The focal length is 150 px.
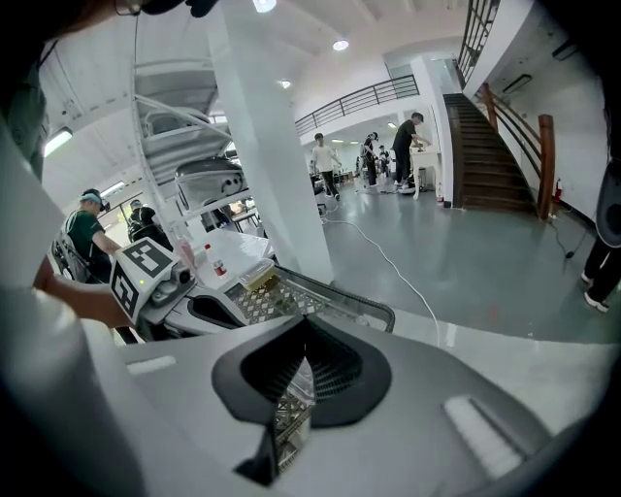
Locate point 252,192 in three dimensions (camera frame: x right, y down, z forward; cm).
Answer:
(-28.2, -25.1, 70.4)

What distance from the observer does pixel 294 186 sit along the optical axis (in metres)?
0.667

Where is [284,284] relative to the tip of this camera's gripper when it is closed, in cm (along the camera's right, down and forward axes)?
(-8.8, 12.3, 47.6)

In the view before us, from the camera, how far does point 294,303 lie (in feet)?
1.578

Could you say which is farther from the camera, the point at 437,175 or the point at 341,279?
the point at 437,175

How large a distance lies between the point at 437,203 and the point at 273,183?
2.254 m

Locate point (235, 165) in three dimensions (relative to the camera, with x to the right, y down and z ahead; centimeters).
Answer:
(-41.3, -43.3, 73.0)

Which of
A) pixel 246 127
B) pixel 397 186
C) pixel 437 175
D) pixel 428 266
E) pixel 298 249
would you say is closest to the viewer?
pixel 246 127

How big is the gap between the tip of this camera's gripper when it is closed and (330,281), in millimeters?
924

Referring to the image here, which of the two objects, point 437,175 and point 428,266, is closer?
point 428,266

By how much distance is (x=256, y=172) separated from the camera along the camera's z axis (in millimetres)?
600

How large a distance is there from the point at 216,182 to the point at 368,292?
1.053m

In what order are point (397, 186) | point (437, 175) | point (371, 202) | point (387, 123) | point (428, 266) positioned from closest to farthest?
point (428, 266)
point (437, 175)
point (371, 202)
point (397, 186)
point (387, 123)

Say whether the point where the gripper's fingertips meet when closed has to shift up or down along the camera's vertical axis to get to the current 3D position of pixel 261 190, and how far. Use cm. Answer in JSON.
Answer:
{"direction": "up", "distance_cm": 29.1}

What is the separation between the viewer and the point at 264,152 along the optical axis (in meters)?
0.534

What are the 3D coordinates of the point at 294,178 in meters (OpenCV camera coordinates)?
(-0.064, -0.301, 0.659)

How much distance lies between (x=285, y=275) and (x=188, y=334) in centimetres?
50.6

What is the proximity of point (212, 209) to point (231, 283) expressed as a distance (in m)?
0.390

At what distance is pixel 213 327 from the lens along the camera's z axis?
0.146 m

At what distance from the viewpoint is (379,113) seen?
3.588 meters

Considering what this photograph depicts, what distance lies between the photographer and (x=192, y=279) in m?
0.184

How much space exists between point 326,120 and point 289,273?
249.17 inches

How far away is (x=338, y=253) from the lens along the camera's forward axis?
4.267ft

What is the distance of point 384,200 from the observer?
2296mm

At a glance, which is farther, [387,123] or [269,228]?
[387,123]

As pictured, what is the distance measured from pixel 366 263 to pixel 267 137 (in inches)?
40.14

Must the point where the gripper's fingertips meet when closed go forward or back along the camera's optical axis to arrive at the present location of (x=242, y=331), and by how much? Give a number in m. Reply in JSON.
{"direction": "back", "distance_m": 0.036}
